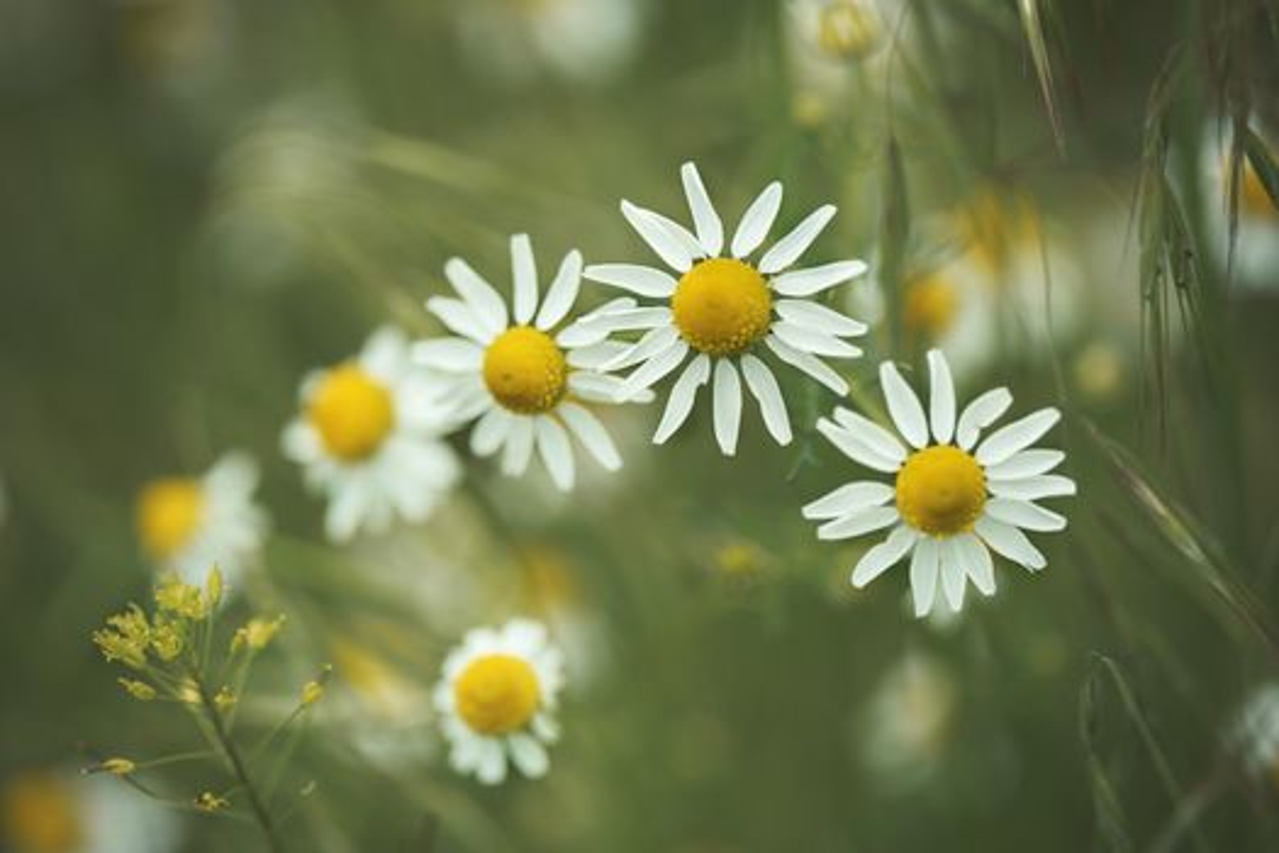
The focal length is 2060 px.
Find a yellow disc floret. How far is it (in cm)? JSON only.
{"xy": [722, 305], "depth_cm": 18.5}
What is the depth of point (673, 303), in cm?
18.7
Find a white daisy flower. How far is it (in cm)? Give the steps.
Pixel: (727, 310)
Edges: (585, 274), (863, 332)
Size in the image = √((863 - 585)² + (332 - 274)²) = 284 px
Real size ≈ 2.6 cm
Distance from the camera = focal length × real size / size in the image = 2060 × 2.6 / 284 = 18.9 cm
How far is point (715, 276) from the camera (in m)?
0.186
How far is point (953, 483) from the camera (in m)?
0.184
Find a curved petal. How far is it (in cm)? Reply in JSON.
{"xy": [727, 405], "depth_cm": 18.7}
